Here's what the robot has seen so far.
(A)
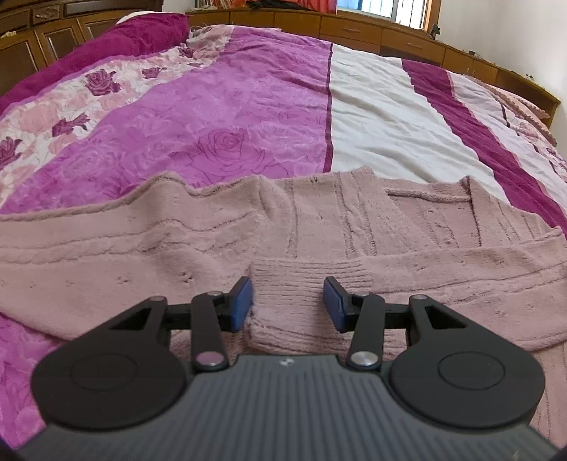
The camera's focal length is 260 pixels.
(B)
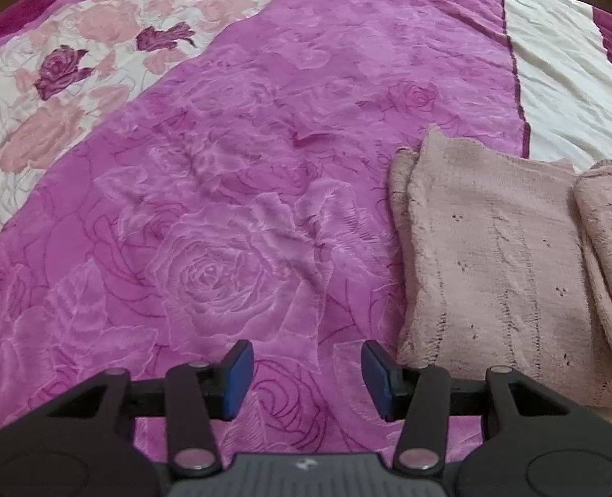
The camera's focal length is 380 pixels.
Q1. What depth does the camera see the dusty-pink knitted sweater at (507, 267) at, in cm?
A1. I'd estimate 23.8 centimeters.

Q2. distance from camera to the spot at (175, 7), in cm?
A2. Roughly 53.5 centimeters.

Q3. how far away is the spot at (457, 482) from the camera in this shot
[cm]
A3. Looks like 5.1 centimeters.

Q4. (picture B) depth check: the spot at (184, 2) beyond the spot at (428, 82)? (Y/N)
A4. Y.

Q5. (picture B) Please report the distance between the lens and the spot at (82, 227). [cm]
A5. I'd say 25.5 centimeters.

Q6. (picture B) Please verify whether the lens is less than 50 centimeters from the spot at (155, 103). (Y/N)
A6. Y.

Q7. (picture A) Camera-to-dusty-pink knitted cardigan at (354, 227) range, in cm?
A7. Close to 22.5 centimeters.

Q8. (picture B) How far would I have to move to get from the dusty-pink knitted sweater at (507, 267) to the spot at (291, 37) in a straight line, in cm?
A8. Looks like 41.8 centimeters.

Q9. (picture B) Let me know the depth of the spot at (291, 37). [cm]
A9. Approximately 47.5 centimeters.

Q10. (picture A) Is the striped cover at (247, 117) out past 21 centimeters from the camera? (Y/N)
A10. Y.

